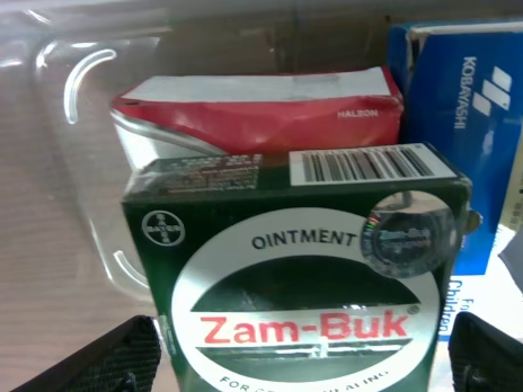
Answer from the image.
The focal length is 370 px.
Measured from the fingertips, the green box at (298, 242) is 3.8 centimetres away.
